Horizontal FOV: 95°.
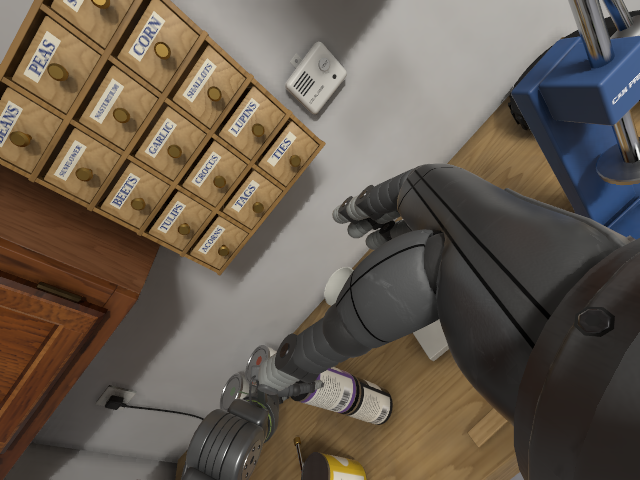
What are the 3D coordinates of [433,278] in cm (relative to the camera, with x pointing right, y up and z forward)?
(2.8, -1.0, 7.3)

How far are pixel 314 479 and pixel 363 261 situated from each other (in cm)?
63.4

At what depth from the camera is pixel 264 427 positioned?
38.6cm

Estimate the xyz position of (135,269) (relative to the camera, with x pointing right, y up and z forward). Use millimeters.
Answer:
(-338, -54, 540)

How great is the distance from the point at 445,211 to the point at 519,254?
0.03 meters

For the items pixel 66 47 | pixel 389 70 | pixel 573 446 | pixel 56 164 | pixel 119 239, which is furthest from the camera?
pixel 389 70

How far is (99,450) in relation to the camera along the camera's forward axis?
1.02 metres

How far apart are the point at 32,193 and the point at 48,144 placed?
0.12 meters

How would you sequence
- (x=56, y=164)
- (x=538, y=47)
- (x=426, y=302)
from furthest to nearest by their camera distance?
(x=538, y=47), (x=56, y=164), (x=426, y=302)

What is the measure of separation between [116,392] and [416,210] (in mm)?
1165

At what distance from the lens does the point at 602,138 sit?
16.26 inches

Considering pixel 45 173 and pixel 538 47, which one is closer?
pixel 45 173

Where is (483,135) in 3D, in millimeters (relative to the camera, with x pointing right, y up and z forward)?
(464, 296, 836)

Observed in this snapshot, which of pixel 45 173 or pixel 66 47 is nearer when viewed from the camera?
pixel 66 47

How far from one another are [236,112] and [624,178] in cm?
56.4

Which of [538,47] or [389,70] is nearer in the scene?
[389,70]

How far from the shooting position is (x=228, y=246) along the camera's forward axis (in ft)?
2.02

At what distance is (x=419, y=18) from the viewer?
27.28 inches

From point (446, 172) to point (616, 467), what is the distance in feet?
0.26

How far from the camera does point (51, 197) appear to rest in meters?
0.54

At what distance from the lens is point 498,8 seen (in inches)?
28.80

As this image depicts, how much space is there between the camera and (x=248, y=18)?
60.6 centimetres

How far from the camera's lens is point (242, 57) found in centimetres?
63.2
